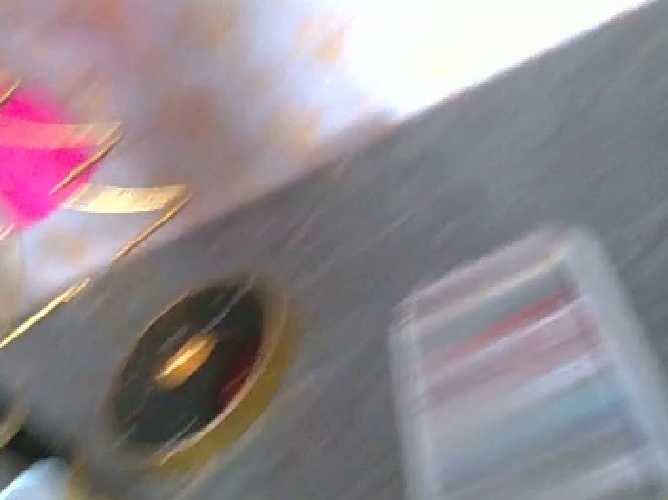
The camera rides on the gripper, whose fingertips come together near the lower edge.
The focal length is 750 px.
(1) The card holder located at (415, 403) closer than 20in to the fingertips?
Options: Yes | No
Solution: Yes
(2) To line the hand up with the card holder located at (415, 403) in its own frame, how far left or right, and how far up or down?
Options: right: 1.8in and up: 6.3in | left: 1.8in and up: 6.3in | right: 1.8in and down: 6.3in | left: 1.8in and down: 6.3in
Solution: right: 1.8in and down: 6.3in
